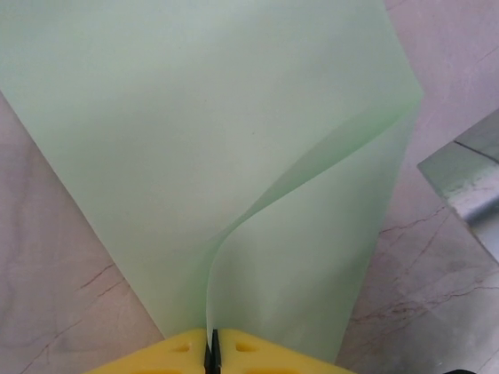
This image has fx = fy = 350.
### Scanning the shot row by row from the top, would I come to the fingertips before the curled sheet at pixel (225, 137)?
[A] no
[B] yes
[A]

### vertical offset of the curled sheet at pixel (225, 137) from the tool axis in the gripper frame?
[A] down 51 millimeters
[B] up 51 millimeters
[B]

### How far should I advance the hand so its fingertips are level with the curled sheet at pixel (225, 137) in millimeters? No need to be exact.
22 millimeters

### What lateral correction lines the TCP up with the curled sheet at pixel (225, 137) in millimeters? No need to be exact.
right 3 millimeters

